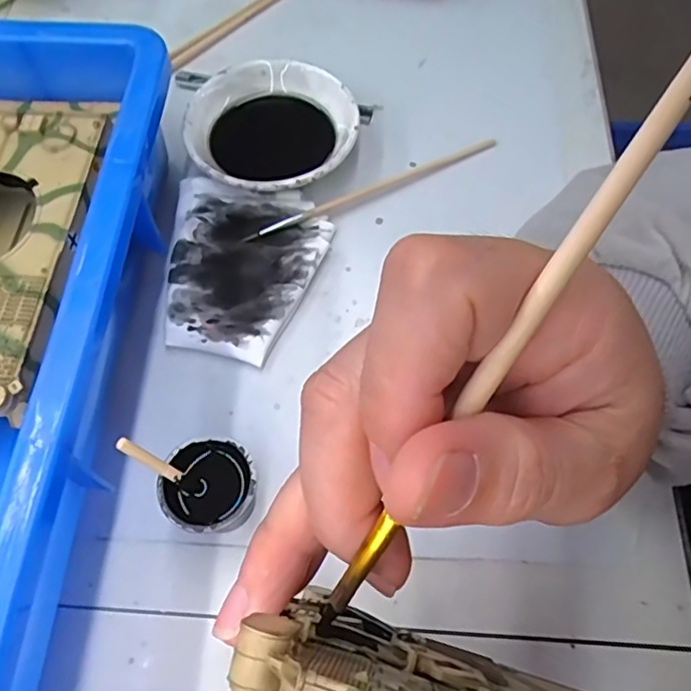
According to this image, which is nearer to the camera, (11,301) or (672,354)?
(672,354)

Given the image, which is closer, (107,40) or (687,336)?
(687,336)

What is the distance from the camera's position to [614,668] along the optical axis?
0.229 metres

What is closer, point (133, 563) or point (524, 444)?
point (524, 444)

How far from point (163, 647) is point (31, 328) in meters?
0.136

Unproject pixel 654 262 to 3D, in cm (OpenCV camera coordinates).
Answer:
(10.1, -2.7, 19.2)

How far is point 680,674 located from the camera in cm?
22.9

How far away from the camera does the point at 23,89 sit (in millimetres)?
311

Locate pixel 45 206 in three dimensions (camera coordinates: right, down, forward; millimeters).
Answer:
(-132, -61, 258)

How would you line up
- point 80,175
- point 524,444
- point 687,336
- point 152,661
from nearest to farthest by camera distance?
point 524,444
point 687,336
point 152,661
point 80,175

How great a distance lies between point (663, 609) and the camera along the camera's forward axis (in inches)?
9.39

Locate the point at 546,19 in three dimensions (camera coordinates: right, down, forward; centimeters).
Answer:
(13.4, -21.8, 39.2)

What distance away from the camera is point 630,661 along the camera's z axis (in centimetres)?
23.1

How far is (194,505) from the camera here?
23.4cm

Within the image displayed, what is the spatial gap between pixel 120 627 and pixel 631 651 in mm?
204

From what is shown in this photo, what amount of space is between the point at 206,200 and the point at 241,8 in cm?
18.3

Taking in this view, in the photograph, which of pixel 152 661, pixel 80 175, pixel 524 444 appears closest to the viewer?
pixel 524 444

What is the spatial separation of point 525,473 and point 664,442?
0.136m

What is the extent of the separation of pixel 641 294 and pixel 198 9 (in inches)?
14.27

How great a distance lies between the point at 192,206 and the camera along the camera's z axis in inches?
12.23

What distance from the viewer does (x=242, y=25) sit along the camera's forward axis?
0.401 m

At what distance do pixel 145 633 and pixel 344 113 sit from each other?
276 millimetres

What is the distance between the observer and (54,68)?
298 millimetres
